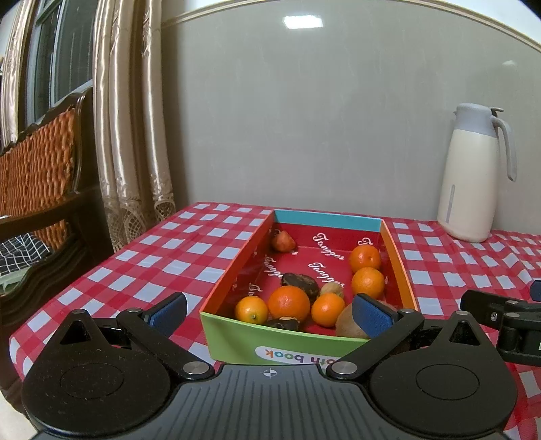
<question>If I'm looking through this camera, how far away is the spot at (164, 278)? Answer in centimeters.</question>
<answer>31.5 cm</answer>
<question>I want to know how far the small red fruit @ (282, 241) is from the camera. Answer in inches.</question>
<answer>14.3 in</answer>
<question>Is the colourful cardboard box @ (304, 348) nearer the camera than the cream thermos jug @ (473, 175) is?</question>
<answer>Yep</answer>
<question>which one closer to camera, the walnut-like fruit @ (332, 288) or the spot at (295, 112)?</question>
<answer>The walnut-like fruit @ (332, 288)</answer>
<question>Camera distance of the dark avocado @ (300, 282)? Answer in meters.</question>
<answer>0.258 m</answer>
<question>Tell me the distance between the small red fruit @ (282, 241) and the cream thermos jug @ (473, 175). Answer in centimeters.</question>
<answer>36.8 cm</answer>
